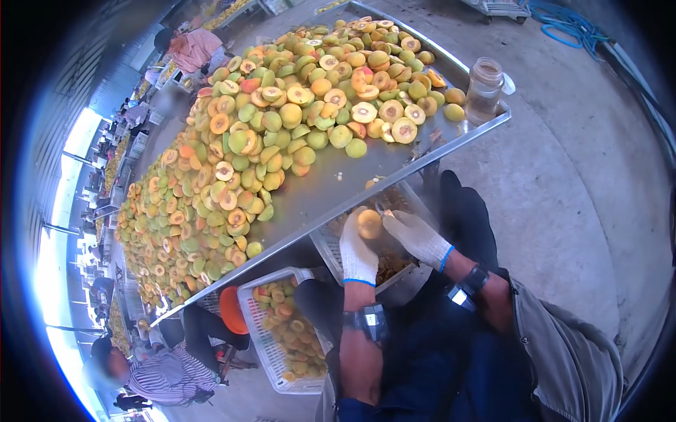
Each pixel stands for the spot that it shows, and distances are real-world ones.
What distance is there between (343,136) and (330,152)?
0.299ft

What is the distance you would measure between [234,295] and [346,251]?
815mm

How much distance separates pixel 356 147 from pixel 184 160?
595mm

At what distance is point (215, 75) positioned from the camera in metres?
0.501

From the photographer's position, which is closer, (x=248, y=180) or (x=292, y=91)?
(x=292, y=91)

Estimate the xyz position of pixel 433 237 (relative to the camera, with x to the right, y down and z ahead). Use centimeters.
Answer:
(13.6, 3.7, 37.5)

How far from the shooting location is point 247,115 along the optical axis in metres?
0.487

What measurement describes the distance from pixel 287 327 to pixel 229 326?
0.382 m

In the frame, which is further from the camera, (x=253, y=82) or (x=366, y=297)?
(x=253, y=82)

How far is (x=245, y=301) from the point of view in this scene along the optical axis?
809 mm

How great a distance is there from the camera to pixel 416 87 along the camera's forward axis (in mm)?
510

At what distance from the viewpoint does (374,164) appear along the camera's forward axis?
58.9 cm

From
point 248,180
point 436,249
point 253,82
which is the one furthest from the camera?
point 248,180

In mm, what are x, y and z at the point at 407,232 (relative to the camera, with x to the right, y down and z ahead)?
(91, 28, 388)

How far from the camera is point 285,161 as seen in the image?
634mm

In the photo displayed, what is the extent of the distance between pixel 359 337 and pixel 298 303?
9.62 inches

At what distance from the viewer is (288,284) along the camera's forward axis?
0.886 metres

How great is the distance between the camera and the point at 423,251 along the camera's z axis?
37.4 cm

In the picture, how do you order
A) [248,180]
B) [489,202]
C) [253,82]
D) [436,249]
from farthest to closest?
[489,202] → [248,180] → [253,82] → [436,249]

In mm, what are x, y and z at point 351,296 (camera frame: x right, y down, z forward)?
(-13, 153, 399)

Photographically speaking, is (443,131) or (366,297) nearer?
(366,297)

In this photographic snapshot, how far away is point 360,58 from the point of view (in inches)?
21.66

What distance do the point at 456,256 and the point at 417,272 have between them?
56.8 centimetres
